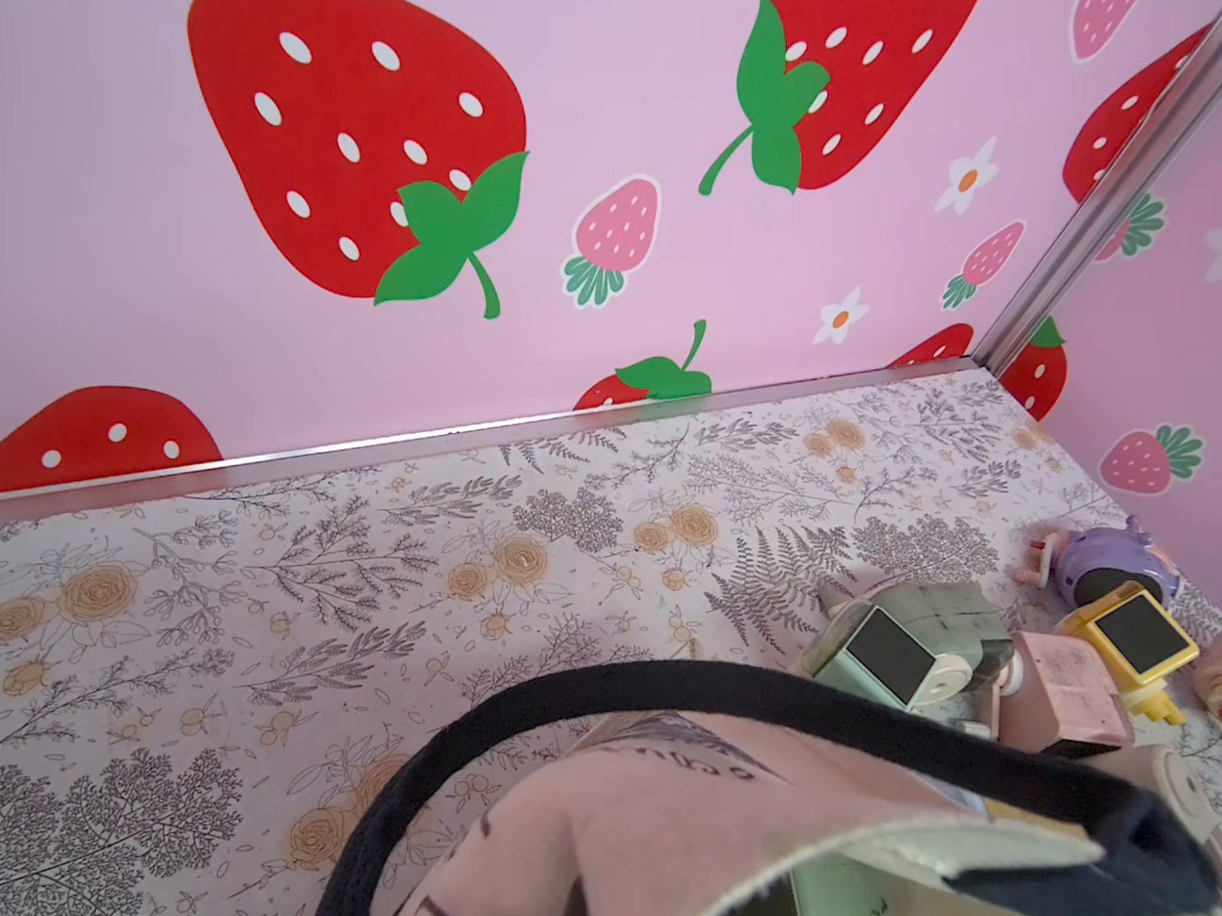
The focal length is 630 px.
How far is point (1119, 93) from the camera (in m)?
0.540
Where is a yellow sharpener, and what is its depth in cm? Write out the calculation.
Position in the image: (1139, 640)
Opposite edges: (1114, 680), (1175, 623)
Size in the image = sqrt((1175 - 1114)^2 + (680 - 623)^2) = 83 px
Physical size ≈ 5.4 cm
Distance = focal length * physical size / size in the image = 630 * 5.4 / 83 = 41.0 cm
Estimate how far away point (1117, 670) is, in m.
0.430
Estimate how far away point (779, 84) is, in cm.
41.6
